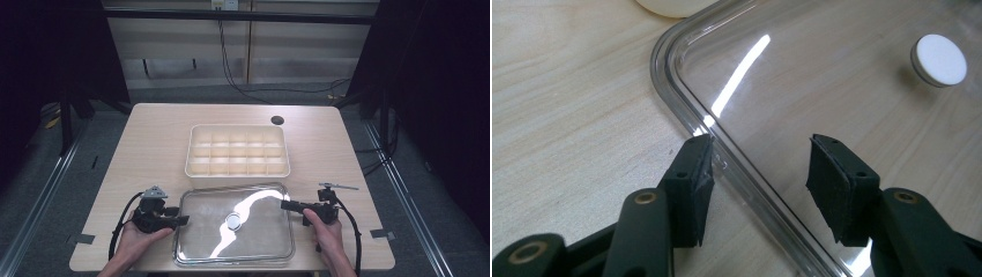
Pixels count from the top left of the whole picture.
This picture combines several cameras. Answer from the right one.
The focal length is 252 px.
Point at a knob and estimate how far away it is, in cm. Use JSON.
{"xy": [937, 58], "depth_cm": 16.0}
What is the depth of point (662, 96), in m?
0.122
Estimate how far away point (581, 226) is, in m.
0.094
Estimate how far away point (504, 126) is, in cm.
10.0
